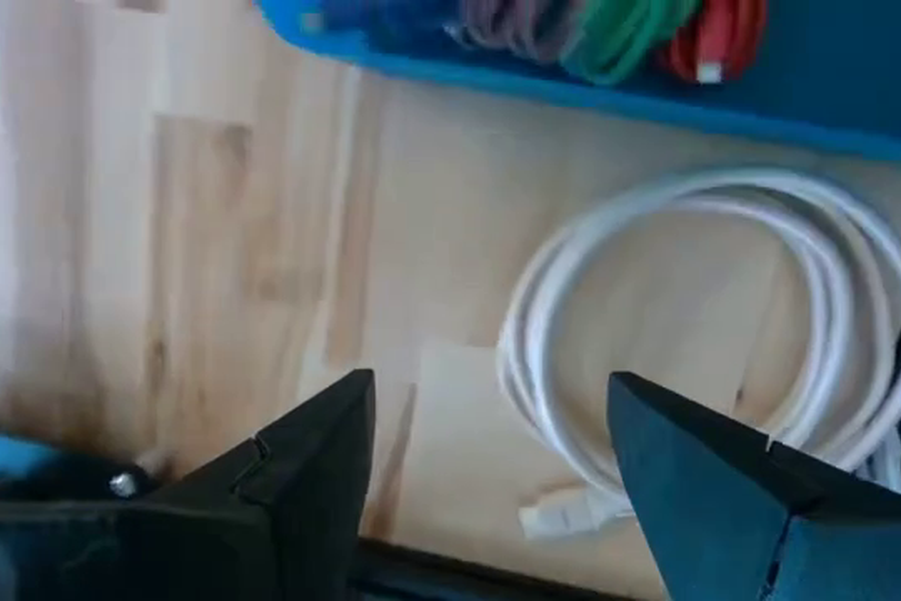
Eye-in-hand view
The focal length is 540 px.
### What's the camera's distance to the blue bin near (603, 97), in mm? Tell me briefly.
The camera is 208 millimeters from the blue bin near (603, 97).

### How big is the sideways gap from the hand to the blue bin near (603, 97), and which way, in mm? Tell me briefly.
53 millimeters to the right, approximately.

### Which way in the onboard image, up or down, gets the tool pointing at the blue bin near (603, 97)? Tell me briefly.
That's a move up.

